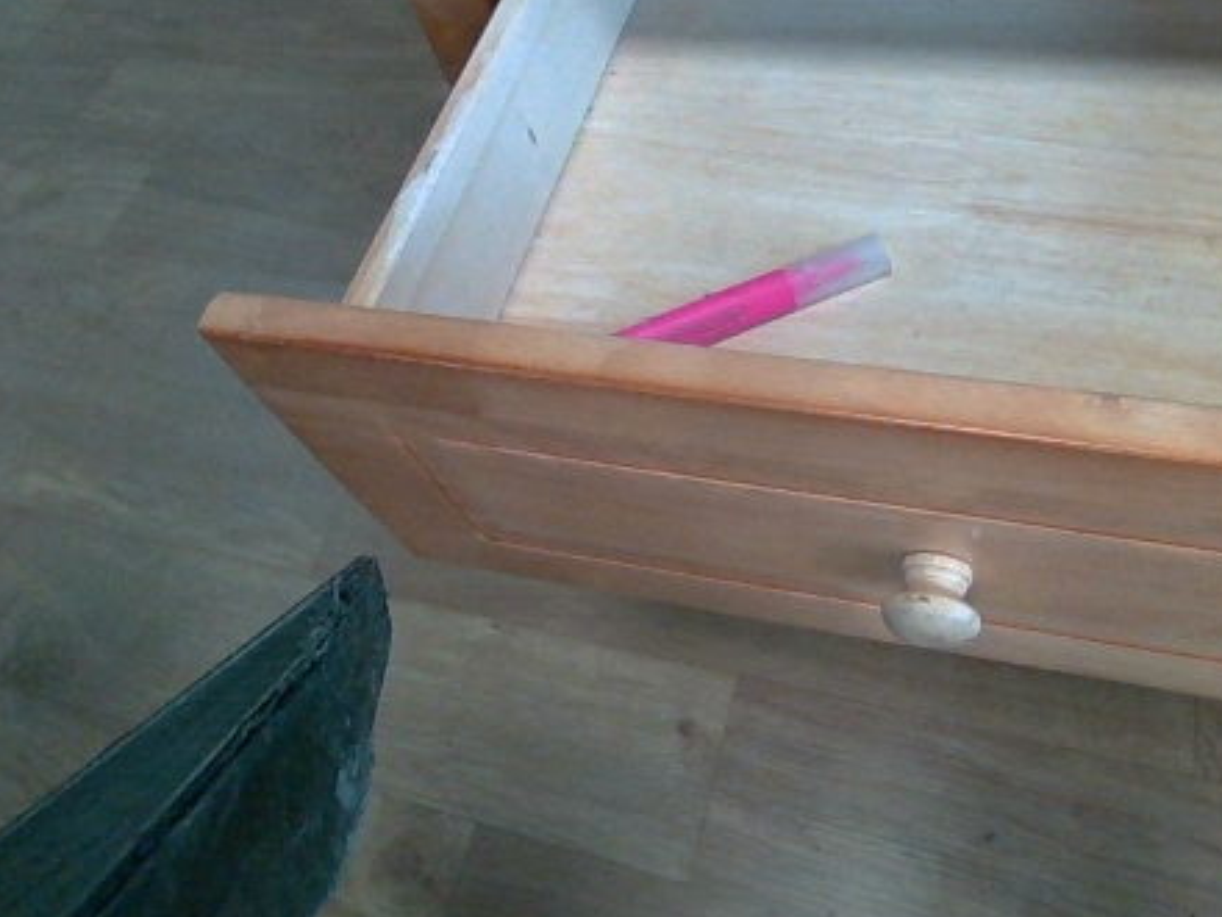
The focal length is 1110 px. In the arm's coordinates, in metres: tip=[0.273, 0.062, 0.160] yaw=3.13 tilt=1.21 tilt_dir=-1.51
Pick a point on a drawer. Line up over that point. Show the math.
Drawer: pixel (1006, 482)
Going straight down, the gripper lands: below the picture
Offset right in the picture: about 0.032 m
Offset up in the picture: about 0.082 m
Picture right, in the arm's axes = (cos(yaw), sin(yaw)) = (cos(3.13), sin(3.13)) = (-1.000, 0.012)
Picture up, in the arm's axes = (-sin(yaw), cos(yaw)) = (-0.012, -1.000)
Move = offset right * picture right + offset up * picture up = 0.032 * (-1.000, 0.012) + 0.082 * (-0.012, -1.000) = (-0.033, -0.082) m
Goal = tip + move = (0.273, 0.062) + (-0.033, -0.082) = (0.240, -0.020) m
Length of the move = sqrt((-0.033)^2 + (-0.082)^2) = 0.088 m
Already lined up (within 0.02 m)? 0.088 >= 0.02, so no
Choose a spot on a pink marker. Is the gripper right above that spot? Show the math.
Pink marker: pixel (756, 298)
Going straight down, the gripper lands: below the picture
Offset right in the picture: about -0.032 m
Offset up in the picture: about 0.200 m
Picture right, in the arm's axes = (cos(yaw), sin(yaw)) = (cos(3.13), sin(3.13)) = (-1.000, 0.012)
Picture up, in the arm's axes = (-sin(yaw), cos(yaw)) = (-0.012, -1.000)
Move = offset right * picture right + offset up * picture up = -0.032 * (-1.000, 0.012) + 0.200 * (-0.012, -1.000) = (0.030, -0.200) m
Goal = tip + move = (0.273, 0.062) + (0.030, -0.200) = (0.303, -0.138) m
Length of the move = sqrt(0.030^2 + (-0.200)^2) = 0.202 m
Lined up (within 0.02 m)? 0.202 >= 0.02, so no
